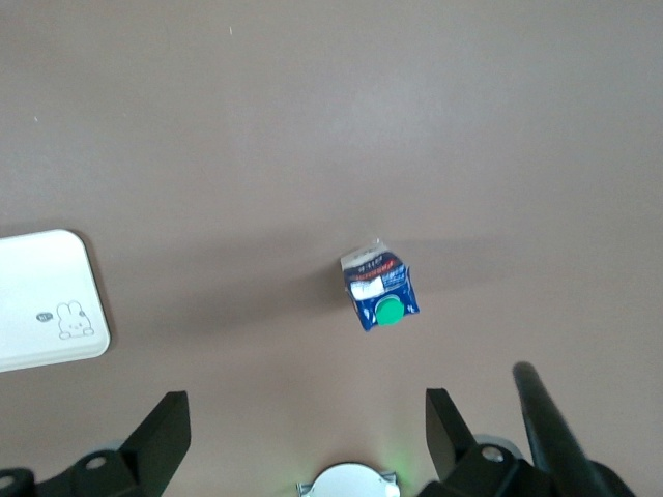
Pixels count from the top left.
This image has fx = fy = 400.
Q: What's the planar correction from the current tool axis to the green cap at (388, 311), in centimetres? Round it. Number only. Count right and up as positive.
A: (+8, -4)
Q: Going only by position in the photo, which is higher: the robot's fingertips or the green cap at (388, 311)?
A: the green cap at (388, 311)
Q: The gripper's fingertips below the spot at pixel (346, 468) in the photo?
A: no
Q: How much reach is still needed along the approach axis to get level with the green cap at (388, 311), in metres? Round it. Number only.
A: 0.29
